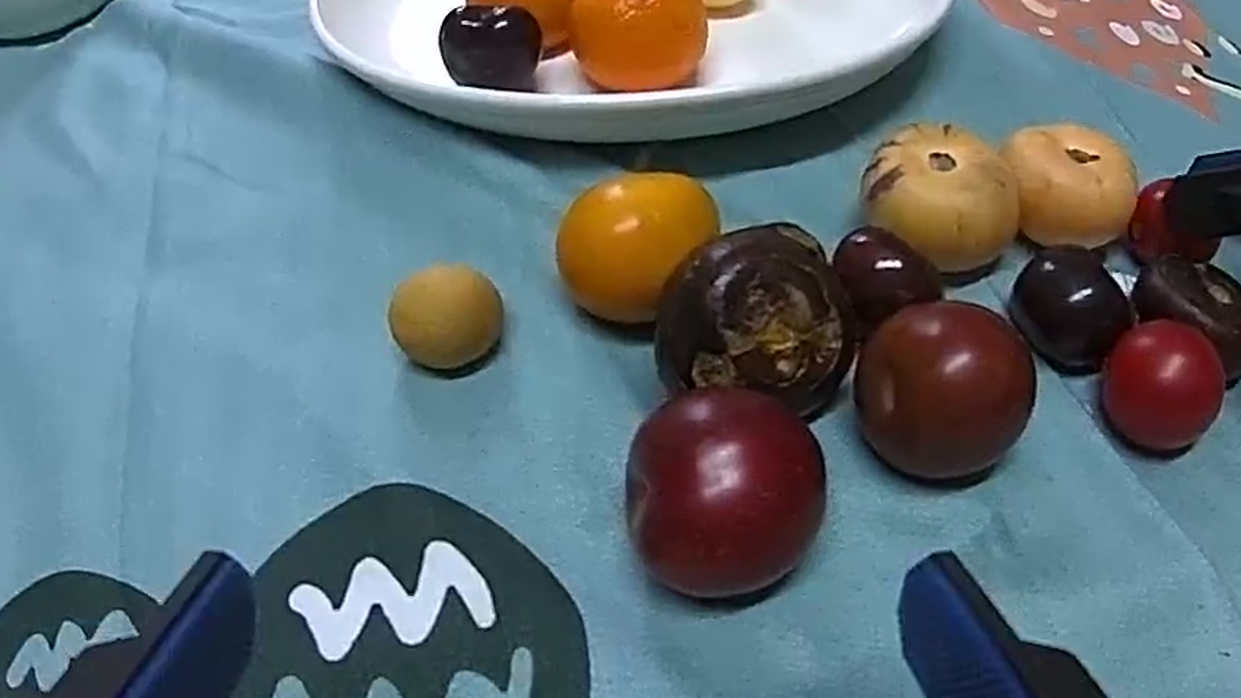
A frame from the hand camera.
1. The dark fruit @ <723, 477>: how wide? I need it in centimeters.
Best guess: 3.7cm.
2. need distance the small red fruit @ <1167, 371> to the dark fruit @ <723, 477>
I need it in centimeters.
Roughly 11.5cm.
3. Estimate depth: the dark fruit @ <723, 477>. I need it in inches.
Estimated at 5.8in.
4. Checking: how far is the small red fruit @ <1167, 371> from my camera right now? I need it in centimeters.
Estimated at 16.4cm.
